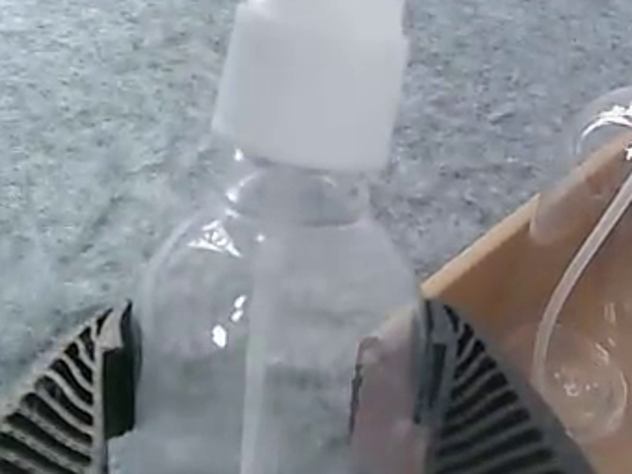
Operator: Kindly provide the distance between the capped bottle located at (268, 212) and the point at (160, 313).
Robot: 23 mm
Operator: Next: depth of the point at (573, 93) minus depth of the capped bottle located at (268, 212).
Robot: That's about 296 mm.
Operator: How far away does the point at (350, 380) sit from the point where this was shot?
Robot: About 121 mm from the camera.
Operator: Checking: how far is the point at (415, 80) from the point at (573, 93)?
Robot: It comes to 79 mm.
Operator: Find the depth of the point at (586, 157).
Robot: The point at (586, 157) sits about 193 mm away.
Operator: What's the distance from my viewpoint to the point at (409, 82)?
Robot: The camera is 396 mm from the point at (409, 82).
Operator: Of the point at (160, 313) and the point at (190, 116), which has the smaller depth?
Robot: It looks like the point at (160, 313) is nearer.
